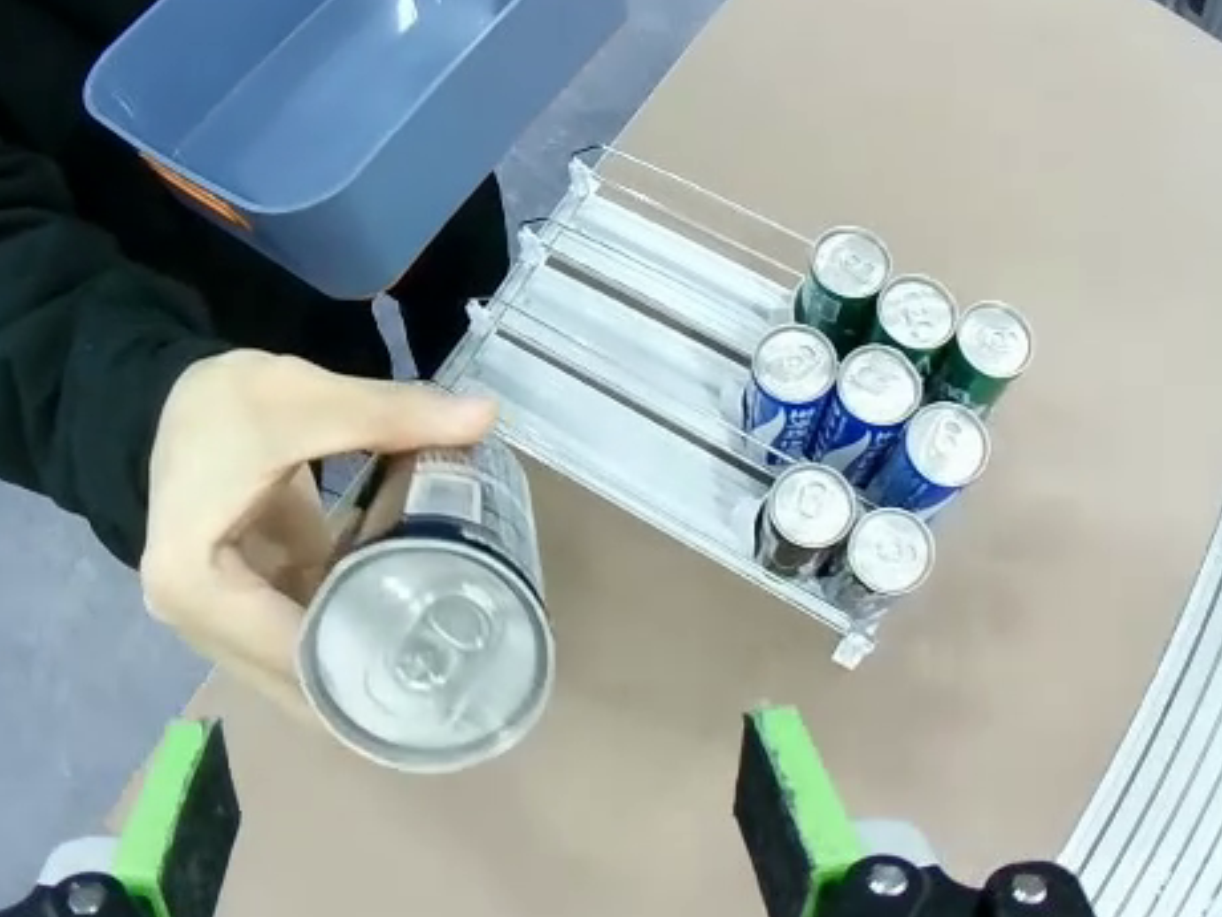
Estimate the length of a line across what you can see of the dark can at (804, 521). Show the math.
Real size ≈ 5.1 cm
Opposite edges: (765, 498), (838, 542)
Apparent size = sqrt((838 - 765)^2 + (542 - 498)^2) = 85 px
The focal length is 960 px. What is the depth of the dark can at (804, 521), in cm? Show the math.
Depth = focal length * real size / apparent size = 960 * 5.1 / 85 = 57.6 cm
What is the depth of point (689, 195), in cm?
76.0
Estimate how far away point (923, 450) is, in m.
0.519
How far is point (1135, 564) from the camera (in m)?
0.598
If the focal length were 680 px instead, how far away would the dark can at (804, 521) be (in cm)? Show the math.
Depth = focal length * real size / apparent size = 680 * 5.1 / 85 = 40.8 cm
